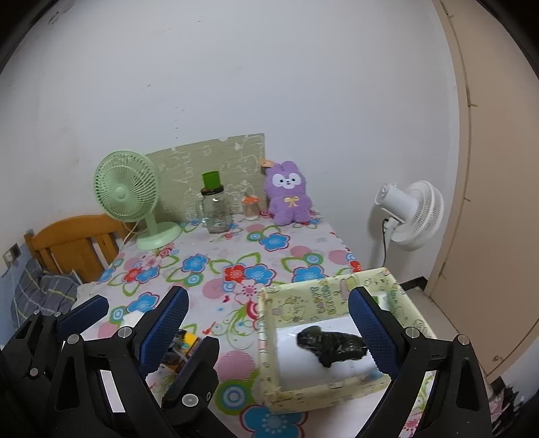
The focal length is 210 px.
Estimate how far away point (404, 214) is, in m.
0.654
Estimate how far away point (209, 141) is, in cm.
65.3
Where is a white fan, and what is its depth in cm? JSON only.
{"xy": [416, 209], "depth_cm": 62.8}
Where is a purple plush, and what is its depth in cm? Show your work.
Pixel: (290, 204)
Edges: (269, 197), (305, 189)
Span in the image = √((305 − 269)² + (197 − 189)²) = 37 px
Real span ≈ 12.1 cm
Depth = focal length × real span / span in the image = 210 × 12.1 / 37 = 68.7 cm
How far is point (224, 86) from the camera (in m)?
0.569
